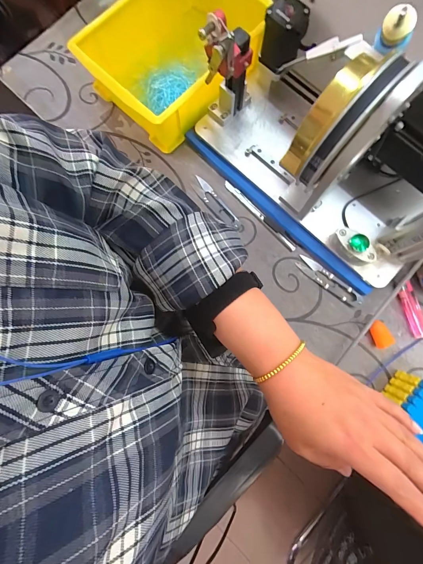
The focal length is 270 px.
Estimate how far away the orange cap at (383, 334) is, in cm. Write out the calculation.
Edge pixels: (373, 322), (389, 347)
Actual span parallel to the image plane ≈ 4.0 cm
Span in the image = √((389 - 373)² + (347 - 322)²) = 30 px
Depth = focal length × actual span / span in the image = 270 × 4.0 / 30 = 36.0 cm
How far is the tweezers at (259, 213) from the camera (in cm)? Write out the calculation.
Edge pixels: (225, 181), (295, 250)
Actual span parallel to the image plane ≈ 14.6 cm
Span in the image = √((295 - 225)² + (250 - 181)²) = 98 px
Depth = focal length × actual span / span in the image = 270 × 14.6 / 98 = 40.2 cm
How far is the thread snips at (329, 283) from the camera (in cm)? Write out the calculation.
Edge pixels: (298, 257), (361, 303)
Actual span parallel to the image plane ≈ 10.9 cm
Span in the image = √((361 - 298)² + (303 - 257)²) = 78 px
Depth = focal length × actual span / span in the image = 270 × 10.9 / 78 = 37.7 cm
